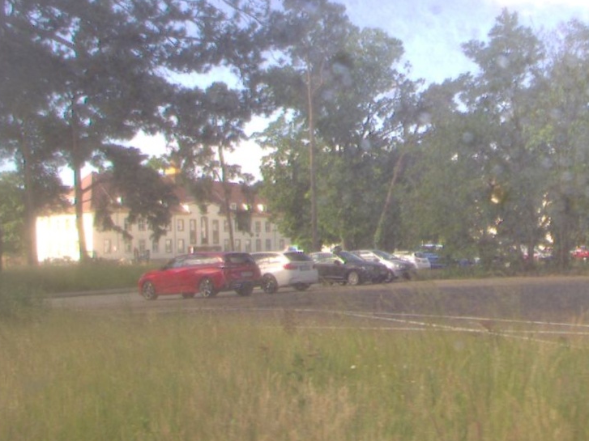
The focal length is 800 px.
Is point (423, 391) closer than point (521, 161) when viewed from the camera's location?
Yes

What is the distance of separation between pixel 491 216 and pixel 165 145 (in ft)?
51.4

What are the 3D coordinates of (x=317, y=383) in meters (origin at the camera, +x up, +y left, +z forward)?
(-1.15, -0.18, 5.86)

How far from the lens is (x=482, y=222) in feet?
119

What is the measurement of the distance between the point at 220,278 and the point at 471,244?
12006 mm

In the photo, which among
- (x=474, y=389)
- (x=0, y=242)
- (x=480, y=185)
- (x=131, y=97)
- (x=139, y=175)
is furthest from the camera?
(x=0, y=242)

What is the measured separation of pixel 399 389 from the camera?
5741mm

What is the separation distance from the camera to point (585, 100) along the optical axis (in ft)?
99.4

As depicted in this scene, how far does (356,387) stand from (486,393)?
1058 mm

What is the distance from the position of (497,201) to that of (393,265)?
531cm

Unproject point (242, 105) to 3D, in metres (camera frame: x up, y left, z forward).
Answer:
(2.69, 1.16, 20.12)

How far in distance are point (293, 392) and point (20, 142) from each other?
7858cm

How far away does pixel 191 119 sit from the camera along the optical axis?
66.8ft

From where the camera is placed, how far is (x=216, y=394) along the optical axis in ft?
17.6

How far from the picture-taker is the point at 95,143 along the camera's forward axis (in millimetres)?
44549

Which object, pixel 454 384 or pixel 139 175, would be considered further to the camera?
pixel 139 175

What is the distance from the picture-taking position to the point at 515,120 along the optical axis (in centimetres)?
3168

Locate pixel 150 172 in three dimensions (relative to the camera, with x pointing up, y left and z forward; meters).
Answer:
(2.38, 7.41, 44.62)

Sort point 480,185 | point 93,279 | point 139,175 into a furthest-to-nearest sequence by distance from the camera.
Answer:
point 139,175
point 93,279
point 480,185

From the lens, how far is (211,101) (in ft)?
64.4

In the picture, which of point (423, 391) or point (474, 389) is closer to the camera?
point (474, 389)

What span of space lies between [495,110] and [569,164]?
3.51 meters

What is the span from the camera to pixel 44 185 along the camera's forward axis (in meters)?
85.4
